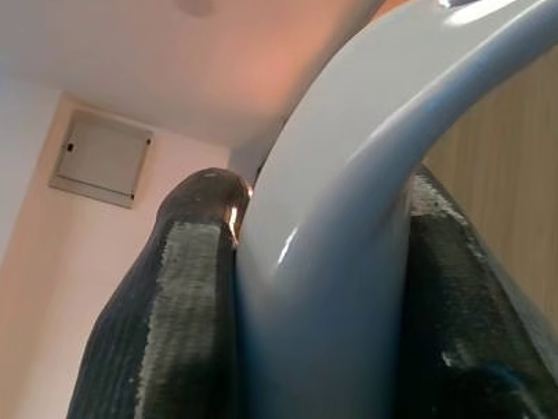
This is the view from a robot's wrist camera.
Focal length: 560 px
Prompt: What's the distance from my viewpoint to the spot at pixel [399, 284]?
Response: around 2.5 in

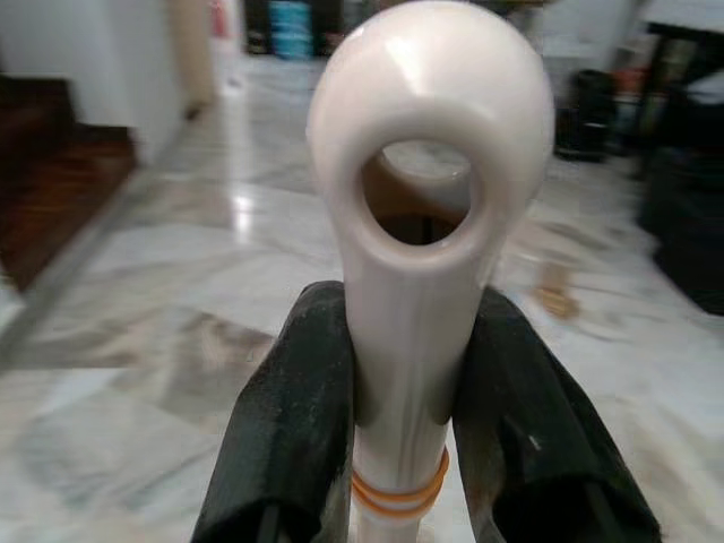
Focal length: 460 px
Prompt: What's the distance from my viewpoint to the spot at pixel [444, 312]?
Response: around 2.6 in

